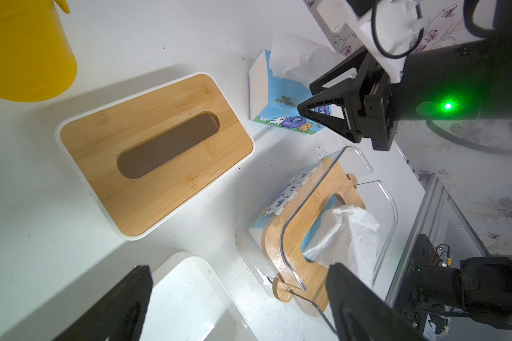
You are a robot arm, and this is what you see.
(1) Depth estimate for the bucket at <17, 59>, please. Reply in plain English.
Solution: Measured from the camera, the bucket at <17, 59> is 17.2 centimeters away.
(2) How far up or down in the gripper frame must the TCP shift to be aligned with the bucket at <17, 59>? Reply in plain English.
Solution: In the gripper's frame, the bucket at <17, 59> sits relative to its pointing line, up or down, at 8.3 centimeters up.
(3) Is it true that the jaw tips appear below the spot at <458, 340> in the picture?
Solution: No.
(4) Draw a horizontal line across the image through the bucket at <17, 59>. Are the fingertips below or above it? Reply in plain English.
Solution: The fingertips appear below the bucket at <17, 59> in the image.
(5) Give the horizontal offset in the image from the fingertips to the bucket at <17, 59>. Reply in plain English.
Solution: Taken left-right from the claw, the bucket at <17, 59> is located 19.2 centimeters left.
